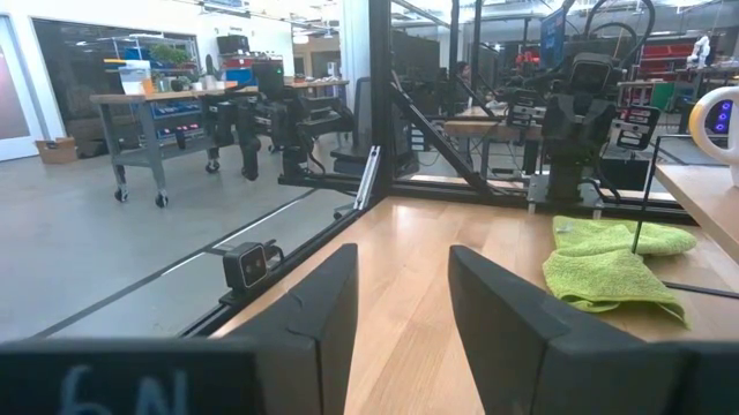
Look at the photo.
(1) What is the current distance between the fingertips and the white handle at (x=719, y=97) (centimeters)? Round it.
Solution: approximately 37 cm
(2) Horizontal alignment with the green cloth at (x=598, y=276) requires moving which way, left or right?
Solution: right
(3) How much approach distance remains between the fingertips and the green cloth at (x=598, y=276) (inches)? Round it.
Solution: approximately 11 in
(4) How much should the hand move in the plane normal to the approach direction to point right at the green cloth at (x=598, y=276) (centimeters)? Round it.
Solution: right: 26 cm; down: 17 cm
